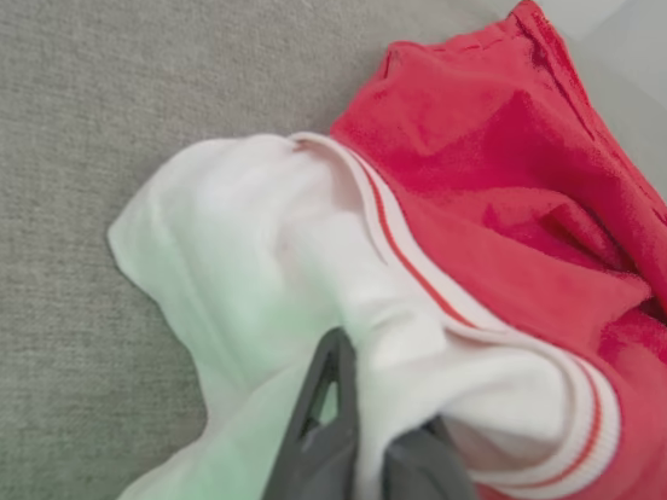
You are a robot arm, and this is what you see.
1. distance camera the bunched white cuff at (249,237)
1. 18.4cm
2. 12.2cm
2.
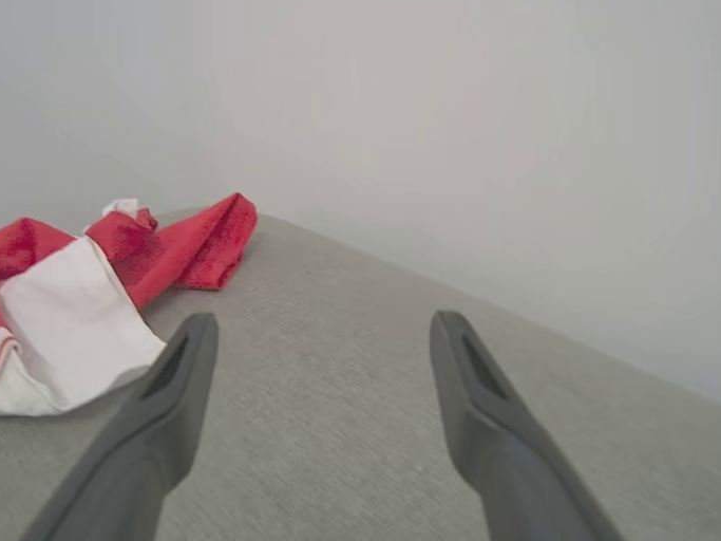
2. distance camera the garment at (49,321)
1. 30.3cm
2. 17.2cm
1.
